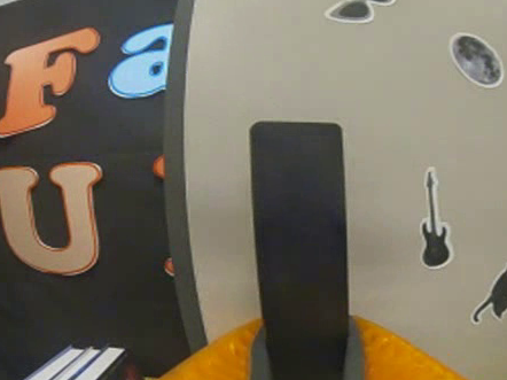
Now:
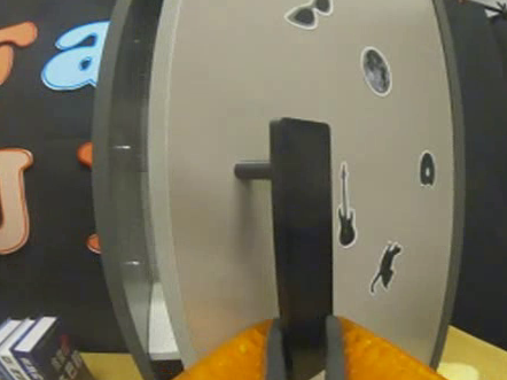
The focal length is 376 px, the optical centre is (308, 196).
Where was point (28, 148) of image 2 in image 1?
[96, 162]
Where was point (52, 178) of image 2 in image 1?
[123, 194]
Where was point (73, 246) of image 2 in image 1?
[149, 268]
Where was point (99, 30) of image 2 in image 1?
[166, 33]
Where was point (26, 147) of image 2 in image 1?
[95, 160]
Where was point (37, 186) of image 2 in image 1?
[107, 203]
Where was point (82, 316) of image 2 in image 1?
[155, 349]
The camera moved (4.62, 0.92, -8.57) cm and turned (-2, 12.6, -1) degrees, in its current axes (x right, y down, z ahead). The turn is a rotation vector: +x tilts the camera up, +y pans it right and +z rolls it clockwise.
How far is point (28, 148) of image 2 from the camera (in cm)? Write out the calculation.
Same point in image 1: (96, 162)
Lens distortion: too large to triangulate
Estimated depth: about 67.9 cm
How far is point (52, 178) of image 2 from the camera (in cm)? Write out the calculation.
Same point in image 1: (123, 194)
Lens distortion: too large to triangulate
Estimated depth: about 70.7 cm
